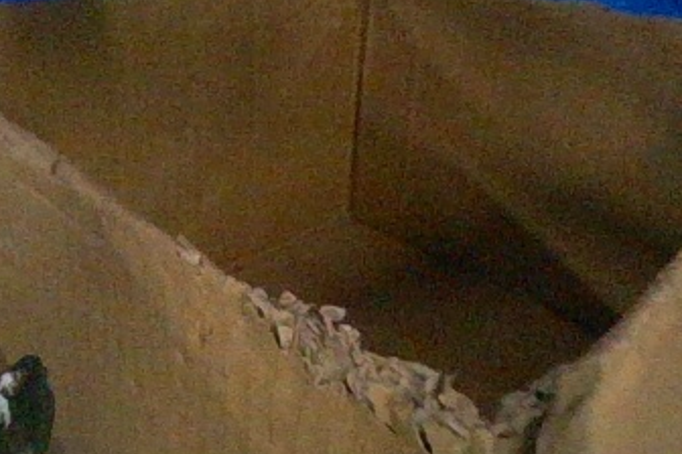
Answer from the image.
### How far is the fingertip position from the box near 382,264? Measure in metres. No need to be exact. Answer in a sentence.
The box near 382,264 sits 0.43 m from the gripper's fingertips.

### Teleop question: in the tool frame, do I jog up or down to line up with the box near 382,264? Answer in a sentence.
To aim directly at the box near 382,264, the end effector must shift, in its own frame, down.

